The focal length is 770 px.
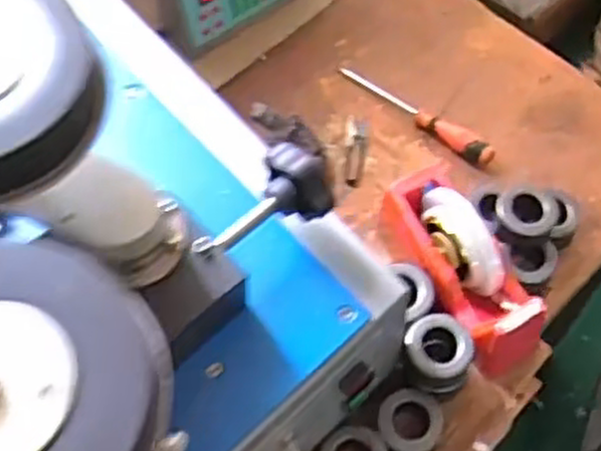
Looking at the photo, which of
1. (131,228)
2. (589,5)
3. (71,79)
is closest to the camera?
(71,79)

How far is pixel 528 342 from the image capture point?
73.1 cm

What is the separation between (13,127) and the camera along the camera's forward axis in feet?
1.30

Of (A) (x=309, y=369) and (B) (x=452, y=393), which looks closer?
(A) (x=309, y=369)

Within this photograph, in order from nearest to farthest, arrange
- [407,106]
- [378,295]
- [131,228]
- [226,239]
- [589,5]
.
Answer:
1. [131,228]
2. [226,239]
3. [378,295]
4. [407,106]
5. [589,5]

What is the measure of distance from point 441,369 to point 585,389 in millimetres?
779

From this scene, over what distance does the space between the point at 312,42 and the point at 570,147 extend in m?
0.35

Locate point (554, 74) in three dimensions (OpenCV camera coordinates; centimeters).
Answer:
(31.4, -18.6, 91.4)

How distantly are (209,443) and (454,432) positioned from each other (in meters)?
0.26

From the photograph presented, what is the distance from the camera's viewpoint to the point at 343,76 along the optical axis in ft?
3.05

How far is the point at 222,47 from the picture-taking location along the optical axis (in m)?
0.97

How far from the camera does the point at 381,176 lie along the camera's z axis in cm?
86.2

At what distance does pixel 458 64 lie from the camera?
3.015 ft

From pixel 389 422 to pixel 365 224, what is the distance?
229mm

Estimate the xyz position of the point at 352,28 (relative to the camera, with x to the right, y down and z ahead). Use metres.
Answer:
(0.067, -0.251, 0.964)

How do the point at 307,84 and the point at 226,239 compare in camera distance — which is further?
the point at 307,84

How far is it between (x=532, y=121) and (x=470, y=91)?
0.09m

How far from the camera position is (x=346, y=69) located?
935 mm

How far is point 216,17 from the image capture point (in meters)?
0.92

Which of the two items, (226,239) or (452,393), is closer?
(226,239)

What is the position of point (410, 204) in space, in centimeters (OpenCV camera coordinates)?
(11.1, -2.1, 76.0)

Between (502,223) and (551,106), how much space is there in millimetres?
217

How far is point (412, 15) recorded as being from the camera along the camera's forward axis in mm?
961
